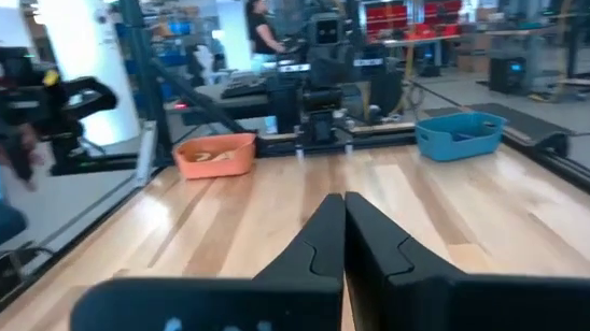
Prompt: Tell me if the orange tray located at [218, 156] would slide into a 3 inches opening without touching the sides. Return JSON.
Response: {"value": false}

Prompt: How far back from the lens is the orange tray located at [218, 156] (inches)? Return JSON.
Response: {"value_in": 28.4}

